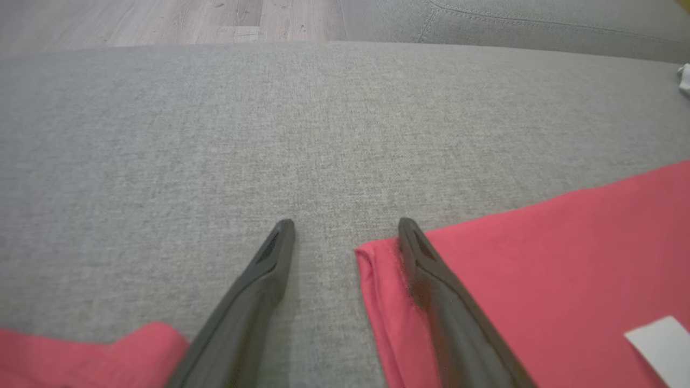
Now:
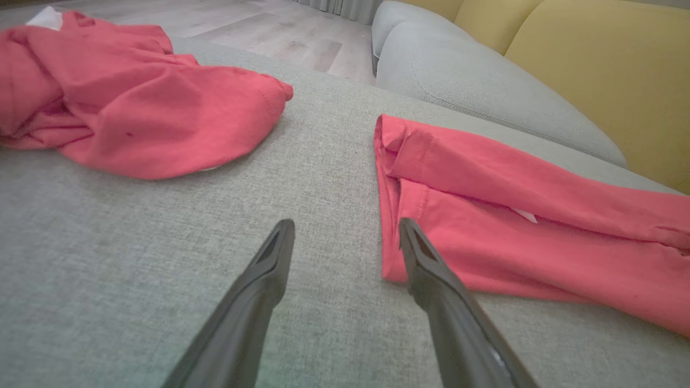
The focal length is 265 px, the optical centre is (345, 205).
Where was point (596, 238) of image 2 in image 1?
out of view
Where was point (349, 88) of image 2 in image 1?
[324, 115]
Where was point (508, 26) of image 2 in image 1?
out of view
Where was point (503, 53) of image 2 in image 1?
out of view
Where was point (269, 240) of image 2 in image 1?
on the gripper
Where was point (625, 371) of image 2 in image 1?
out of view
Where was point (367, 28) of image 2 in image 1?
out of view
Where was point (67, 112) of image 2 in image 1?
out of view
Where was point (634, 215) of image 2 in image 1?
out of view
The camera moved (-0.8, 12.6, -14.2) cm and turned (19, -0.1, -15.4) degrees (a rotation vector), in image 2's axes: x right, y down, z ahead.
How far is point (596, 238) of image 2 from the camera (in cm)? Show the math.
Match in image 1: out of view, so can't triangulate
Estimated depth ≈ 17.7 cm
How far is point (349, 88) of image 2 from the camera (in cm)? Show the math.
Match in image 1: (324, 115)
Lens distortion: small
Without the rotation = (324, 115) rotated by (-19, 0.1, 15.4) degrees = (337, 203)
Disparity in y = 203 − 88 = 115 px
Pixels from centre = 203 − 205 = -2 px
Depth = (focal length × move down − pixels from centre × move ahead) / disparity = (265 × 12.6 − (-2) × (-14.2)) / 115 = (3339 − 28.4) / 115 = 3310.6 / 115 = 28.8 cm
